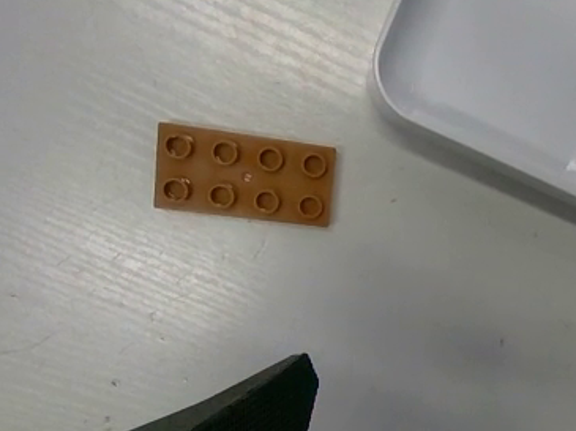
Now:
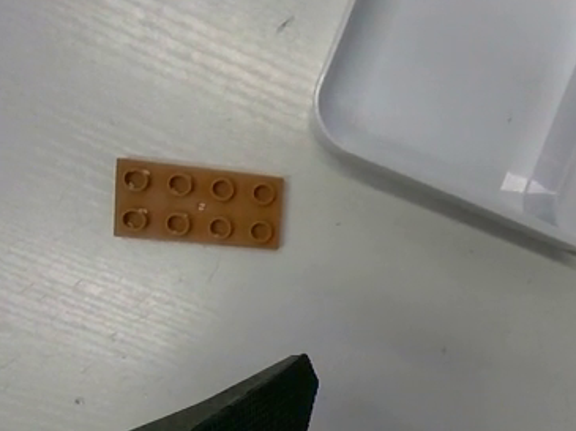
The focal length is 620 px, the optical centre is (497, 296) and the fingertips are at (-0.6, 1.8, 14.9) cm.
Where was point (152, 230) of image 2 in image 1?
[194, 202]
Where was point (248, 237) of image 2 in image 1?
[296, 213]
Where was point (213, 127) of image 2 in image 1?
[262, 90]
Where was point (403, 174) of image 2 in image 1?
[467, 146]
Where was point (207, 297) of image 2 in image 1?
[252, 277]
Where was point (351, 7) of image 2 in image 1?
out of view
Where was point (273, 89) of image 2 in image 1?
[328, 50]
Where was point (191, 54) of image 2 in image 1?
[240, 9]
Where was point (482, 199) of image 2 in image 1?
[551, 177]
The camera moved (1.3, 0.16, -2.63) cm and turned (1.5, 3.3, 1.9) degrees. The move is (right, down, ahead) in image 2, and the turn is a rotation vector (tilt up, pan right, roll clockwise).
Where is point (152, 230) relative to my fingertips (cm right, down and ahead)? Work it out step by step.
In image 1: (194, 202)
Lens distortion: small
With the camera's turn undone = (194, 202) rotated by (-1.5, -3.3, -1.9) degrees = (147, 227)
Shift in x = 147 − 152 = -5 px, too small to triangulate
Estimated depth ≈ 25.2 cm
Right of the camera ≈ -14.2 cm
Down from the camera ≈ -2.7 cm
Offset = (right, down, depth) − fingertips = (-14.2, -2.7, 25.2) − (-0.6, 1.8, 14.9) = (-13.6, -4.5, 10.3) cm
Would closing now pinch that exact spot? no
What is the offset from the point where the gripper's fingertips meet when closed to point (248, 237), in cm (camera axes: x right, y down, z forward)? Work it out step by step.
In image 1: (296, 213)
Lens distortion: small
With the camera's turn undone = (296, 213) rotated by (-1.5, -3.3, -1.9) degrees = (254, 235)
Shift in x = 254 − 248 = 6 px, too small to triangulate
Estimated depth ≈ 26.3 cm
Right of the camera = (x − centre x) × depth / focal length = (248 − 497) × 26.3 / 620 = -10.6 cm
Down from the camera = (y − centre y) × depth / focal length = (237 − 296) × 26.3 / 620 = -2.5 cm
Offset = (right, down, depth) − fingertips = (-10.6, -2.5, 26.3) − (-0.6, 1.8, 14.9) = (-10.0, -4.3, 11.4) cm
Would closing now pinch that exact spot? no
